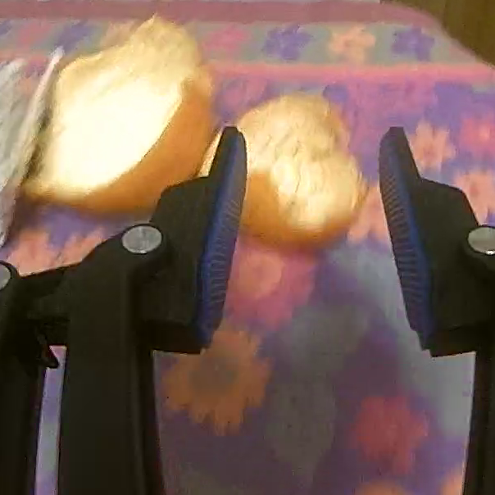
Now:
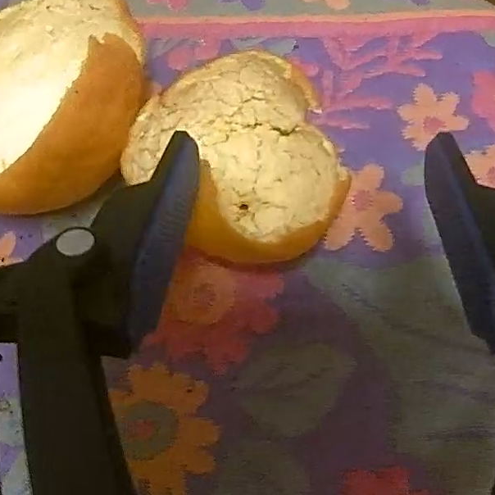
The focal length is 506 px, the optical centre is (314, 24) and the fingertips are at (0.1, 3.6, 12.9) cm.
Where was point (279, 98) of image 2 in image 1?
[314, 130]
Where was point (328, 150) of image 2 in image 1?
[351, 168]
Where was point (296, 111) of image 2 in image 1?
[327, 139]
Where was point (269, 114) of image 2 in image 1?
[307, 141]
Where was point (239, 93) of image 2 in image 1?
[285, 125]
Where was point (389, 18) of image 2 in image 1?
[399, 69]
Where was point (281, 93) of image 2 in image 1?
[316, 126]
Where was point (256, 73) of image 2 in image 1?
[297, 110]
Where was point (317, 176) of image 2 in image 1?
[345, 184]
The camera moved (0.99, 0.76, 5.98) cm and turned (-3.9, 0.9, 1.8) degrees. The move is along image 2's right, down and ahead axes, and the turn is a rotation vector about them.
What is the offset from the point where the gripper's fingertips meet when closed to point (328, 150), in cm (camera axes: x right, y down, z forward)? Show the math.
Match in image 1: (351, 168)
Lens distortion: too large to triangulate
Depth by eye ≈ 14.6 cm
Right of the camera = (x − centre x) × depth / focal length = (328 − 314) × 14.6 / 506 = 0.4 cm
Down from the camera = (y − centre y) × depth / focal length = (150 − 24) × 14.6 / 506 = 3.6 cm
From the fingertips = (right, down, depth) − fingertips = (0.4, 3.6, 14.6) − (0.1, 3.6, 12.9) = (0.3, 0.0, 1.7) cm
Would closing now pinch that exact spot? no
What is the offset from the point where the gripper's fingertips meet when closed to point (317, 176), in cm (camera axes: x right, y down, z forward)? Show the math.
Match in image 1: (345, 184)
Lens distortion: too large to triangulate
Depth by eye ≈ 13.3 cm
Right of the camera = (x − centre x) × depth / focal length = (317 − 314) × 13.3 / 506 = 0.1 cm
Down from the camera = (y − centre y) × depth / focal length = (176 − 24) × 13.3 / 506 = 4.0 cm
From the fingertips = (right, down, depth) − fingertips = (0.1, 4.0, 13.3) − (0.1, 3.6, 12.9) = (0.0, 0.4, 0.4) cm
Would closing now pinch that exact spot? yes
